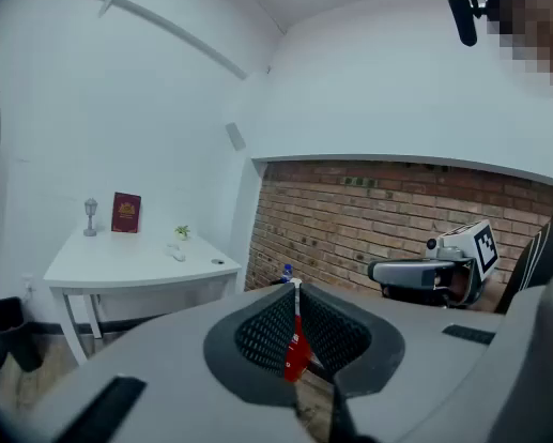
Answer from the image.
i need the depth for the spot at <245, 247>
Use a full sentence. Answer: Looking through the camera, the spot at <245, 247> is about 1379 mm away.
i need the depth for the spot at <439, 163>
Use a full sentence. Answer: Looking through the camera, the spot at <439, 163> is about 489 mm away.
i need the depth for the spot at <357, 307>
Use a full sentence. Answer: Looking through the camera, the spot at <357, 307> is about 68 mm away.
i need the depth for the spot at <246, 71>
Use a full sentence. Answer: Looking through the camera, the spot at <246, 71> is about 1045 mm away.
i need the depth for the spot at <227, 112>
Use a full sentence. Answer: Looking through the camera, the spot at <227, 112> is about 1119 mm away.
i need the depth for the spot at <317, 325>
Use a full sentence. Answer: Looking through the camera, the spot at <317, 325> is about 87 mm away.
